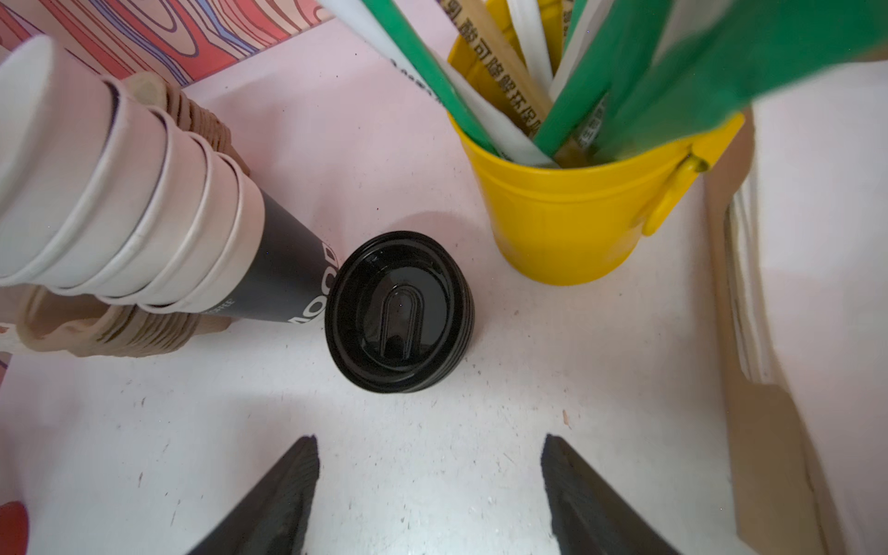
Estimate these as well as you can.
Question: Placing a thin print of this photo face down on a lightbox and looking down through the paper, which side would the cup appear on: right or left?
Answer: Right.

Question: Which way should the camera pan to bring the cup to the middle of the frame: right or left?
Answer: Left.

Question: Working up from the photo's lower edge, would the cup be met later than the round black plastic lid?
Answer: Yes.

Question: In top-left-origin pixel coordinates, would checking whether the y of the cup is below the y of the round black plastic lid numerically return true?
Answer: Yes.

